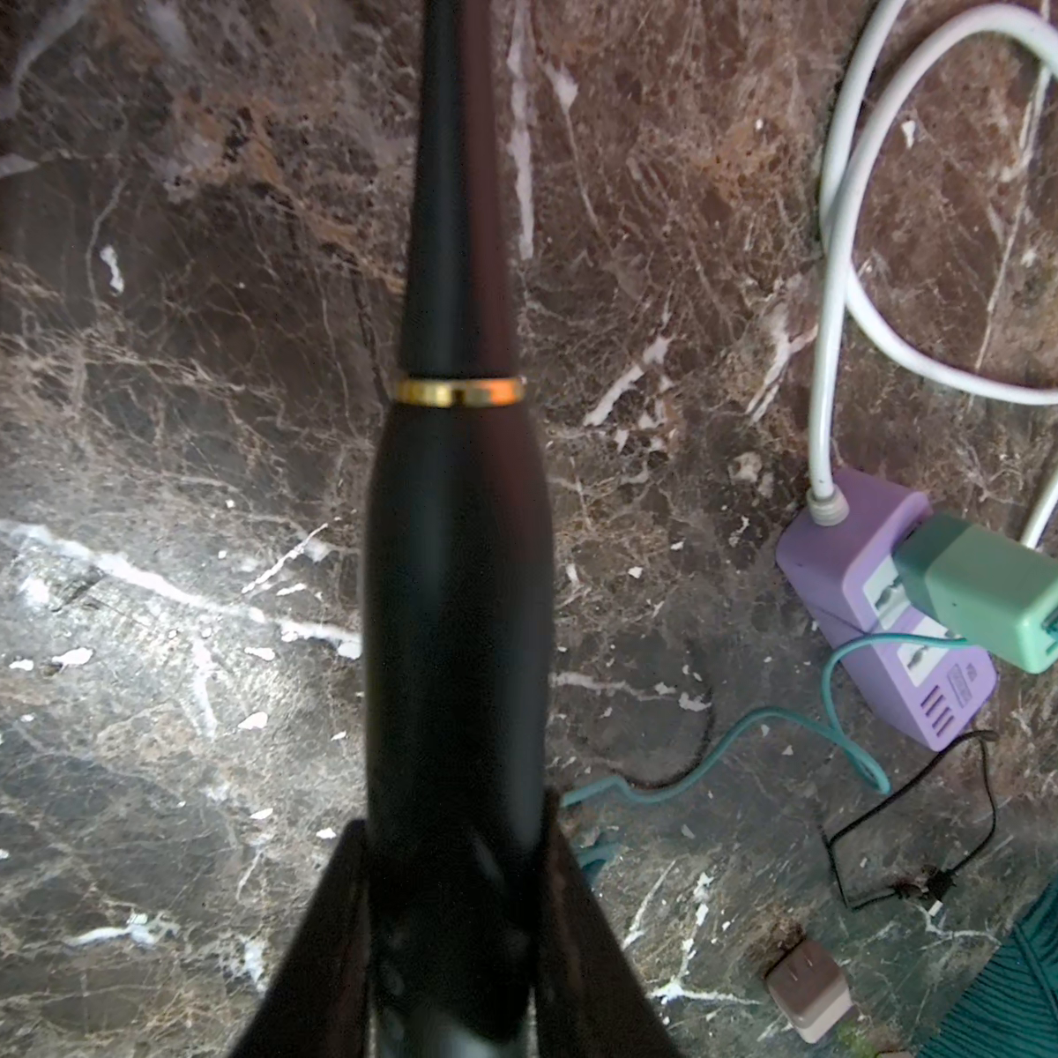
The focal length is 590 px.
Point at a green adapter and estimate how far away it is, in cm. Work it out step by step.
Position in the image: (974, 578)
Endpoints: (962, 636), (1009, 538)
Span in the image = sqrt((1009 - 962)**2 + (636 - 538)**2) = 109 px
True span ~ 3.8 cm
Depth = focal length * true span / span in the image = 590 * 3.8 / 109 = 20.6 cm
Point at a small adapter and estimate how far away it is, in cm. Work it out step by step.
Position in the image: (804, 982)
Endpoints: (784, 1014), (838, 965)
Span in the image = sqrt((838 - 784)**2 + (1014 - 965)**2) = 73 px
True span ~ 4.3 cm
Depth = focal length * true span / span in the image = 590 * 4.3 / 73 = 34.8 cm
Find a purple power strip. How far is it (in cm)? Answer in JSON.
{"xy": [927, 689], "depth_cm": 28.1}
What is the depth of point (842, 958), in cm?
41.7
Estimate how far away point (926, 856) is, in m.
0.416
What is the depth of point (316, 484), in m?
0.171
